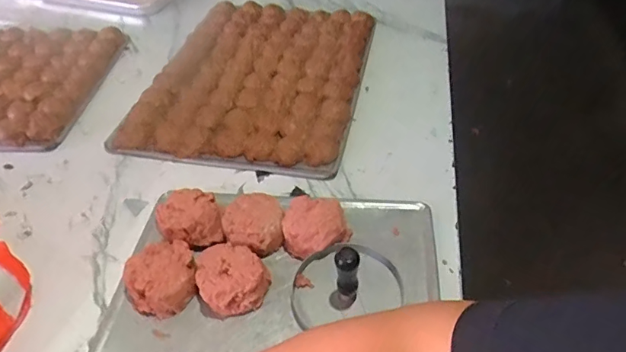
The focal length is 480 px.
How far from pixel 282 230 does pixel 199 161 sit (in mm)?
188

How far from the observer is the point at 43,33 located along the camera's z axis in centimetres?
88.2

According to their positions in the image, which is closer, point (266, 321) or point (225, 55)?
point (266, 321)

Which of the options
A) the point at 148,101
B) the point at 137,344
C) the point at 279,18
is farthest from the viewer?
the point at 279,18

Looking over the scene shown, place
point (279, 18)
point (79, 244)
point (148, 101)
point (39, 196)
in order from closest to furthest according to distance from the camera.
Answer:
1. point (79, 244)
2. point (39, 196)
3. point (148, 101)
4. point (279, 18)

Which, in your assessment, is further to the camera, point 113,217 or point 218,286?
point 113,217

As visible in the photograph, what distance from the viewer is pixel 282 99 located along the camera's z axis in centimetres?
70.7

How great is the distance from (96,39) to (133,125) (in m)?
0.284

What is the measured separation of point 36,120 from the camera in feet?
2.282

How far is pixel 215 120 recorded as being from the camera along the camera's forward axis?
683 millimetres

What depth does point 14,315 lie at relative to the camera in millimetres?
469

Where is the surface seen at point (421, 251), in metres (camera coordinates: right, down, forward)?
(0.117, 0.082, 0.521)

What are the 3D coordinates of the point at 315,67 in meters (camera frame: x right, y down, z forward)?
(0.004, -0.168, 0.746)

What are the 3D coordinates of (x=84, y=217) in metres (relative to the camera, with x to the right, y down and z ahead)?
(-0.277, 0.050, 0.585)

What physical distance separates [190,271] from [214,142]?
0.222 metres

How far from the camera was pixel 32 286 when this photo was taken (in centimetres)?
51.4

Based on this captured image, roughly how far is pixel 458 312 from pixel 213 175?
1.318 feet

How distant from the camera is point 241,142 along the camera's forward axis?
0.654 metres

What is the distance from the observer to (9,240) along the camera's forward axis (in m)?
0.561

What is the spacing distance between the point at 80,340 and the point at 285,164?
0.991ft

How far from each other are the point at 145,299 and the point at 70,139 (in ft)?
1.062

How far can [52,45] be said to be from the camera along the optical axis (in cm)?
85.2

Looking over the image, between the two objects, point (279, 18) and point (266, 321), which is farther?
point (279, 18)
